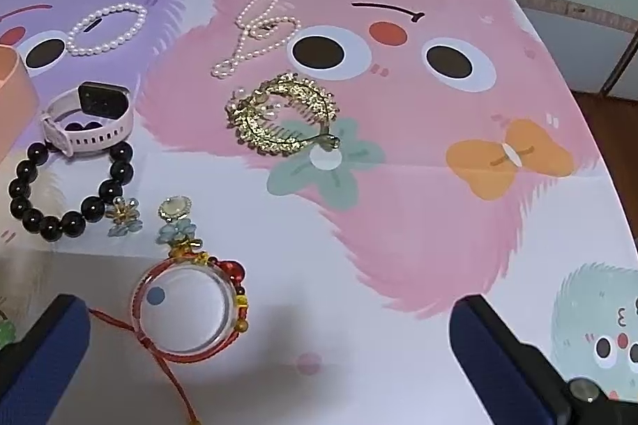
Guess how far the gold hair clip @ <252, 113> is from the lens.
Around 29.0 cm.
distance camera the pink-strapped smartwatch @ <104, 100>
I'd say 28.3 cm.
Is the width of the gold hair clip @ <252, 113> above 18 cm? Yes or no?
No.
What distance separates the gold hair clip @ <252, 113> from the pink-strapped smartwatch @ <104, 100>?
It comes to 10.6 cm.
